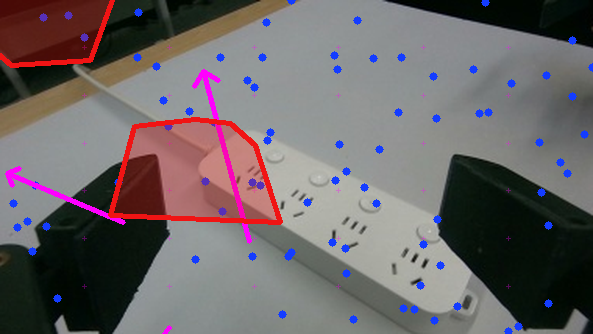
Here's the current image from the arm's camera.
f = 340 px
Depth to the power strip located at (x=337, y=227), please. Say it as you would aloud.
Two hundred twenty-four millimetres.

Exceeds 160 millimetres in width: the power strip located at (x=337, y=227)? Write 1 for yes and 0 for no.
0

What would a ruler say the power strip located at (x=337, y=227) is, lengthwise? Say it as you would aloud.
Two hundred fourteen millimetres.

